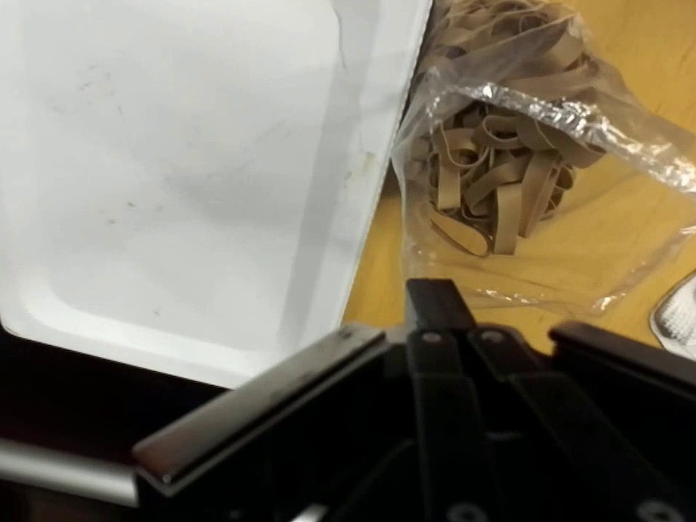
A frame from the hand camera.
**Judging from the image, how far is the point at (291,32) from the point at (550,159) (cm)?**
16.2 cm

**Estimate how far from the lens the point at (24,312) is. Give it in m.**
That's 0.424 m.

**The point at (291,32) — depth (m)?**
It's roughly 0.294 m from the lens.

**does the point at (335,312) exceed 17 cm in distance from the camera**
Yes

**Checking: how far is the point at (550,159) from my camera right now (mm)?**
302 mm.

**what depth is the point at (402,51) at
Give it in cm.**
Looks like 29.0 cm.

